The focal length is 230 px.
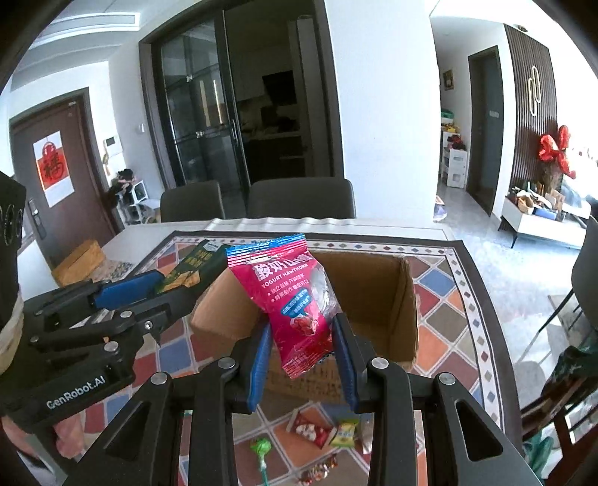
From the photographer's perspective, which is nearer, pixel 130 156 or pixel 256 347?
pixel 256 347

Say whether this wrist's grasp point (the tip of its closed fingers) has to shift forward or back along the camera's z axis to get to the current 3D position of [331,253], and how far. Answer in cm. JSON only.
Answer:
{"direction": "forward", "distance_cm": 16.0}

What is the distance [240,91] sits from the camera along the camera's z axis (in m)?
2.774

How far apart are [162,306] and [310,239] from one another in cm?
53.0

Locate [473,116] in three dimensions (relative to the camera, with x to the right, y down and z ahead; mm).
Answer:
(2337, -1934, 2044)

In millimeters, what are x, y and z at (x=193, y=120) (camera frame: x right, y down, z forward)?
(-867, -1090, 1440)

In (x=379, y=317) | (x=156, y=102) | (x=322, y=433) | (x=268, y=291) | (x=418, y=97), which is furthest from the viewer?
(x=156, y=102)

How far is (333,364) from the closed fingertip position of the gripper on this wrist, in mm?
76

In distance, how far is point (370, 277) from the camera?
293 mm

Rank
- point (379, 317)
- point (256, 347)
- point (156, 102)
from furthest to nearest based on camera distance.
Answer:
point (156, 102)
point (379, 317)
point (256, 347)

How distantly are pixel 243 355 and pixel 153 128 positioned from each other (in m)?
2.133

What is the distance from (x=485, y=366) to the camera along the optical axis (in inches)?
9.83

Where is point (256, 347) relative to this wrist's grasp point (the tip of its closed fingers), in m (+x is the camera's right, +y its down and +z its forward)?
(-0.019, -0.002, -0.045)

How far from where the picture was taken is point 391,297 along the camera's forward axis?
303 mm

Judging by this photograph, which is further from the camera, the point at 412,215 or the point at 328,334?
the point at 412,215

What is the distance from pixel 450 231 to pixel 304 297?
0.644 metres

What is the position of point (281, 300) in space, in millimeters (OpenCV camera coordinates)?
(-9, 20, 106)

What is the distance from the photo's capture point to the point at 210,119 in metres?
1.419

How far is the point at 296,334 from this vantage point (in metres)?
0.104

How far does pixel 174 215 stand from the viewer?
947mm

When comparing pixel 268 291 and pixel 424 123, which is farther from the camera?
pixel 424 123

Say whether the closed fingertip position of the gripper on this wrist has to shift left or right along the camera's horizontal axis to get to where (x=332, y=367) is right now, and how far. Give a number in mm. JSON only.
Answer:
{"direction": "right", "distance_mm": 24}

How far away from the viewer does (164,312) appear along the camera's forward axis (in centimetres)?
10.4

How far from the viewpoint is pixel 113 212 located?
5.469ft

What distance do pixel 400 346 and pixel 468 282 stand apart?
1.013 feet

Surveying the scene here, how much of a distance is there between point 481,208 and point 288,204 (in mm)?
2798

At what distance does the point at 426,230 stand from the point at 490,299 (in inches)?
11.65
